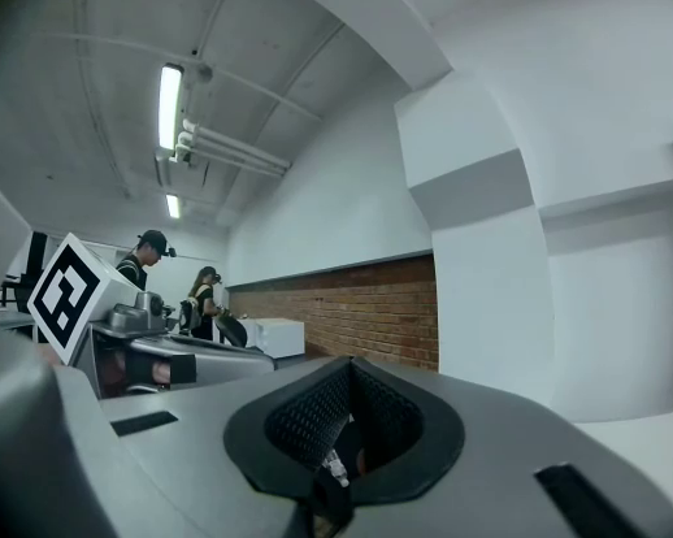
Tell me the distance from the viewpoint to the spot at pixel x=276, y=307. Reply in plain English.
I'd estimate 2.40 metres.
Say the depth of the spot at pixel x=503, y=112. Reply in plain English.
Estimated at 0.40 metres.
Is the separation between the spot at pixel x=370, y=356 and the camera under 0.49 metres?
no
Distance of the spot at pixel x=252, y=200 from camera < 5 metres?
yes
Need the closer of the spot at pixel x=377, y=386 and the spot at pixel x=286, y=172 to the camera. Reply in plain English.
The spot at pixel x=377, y=386, by the look of it.
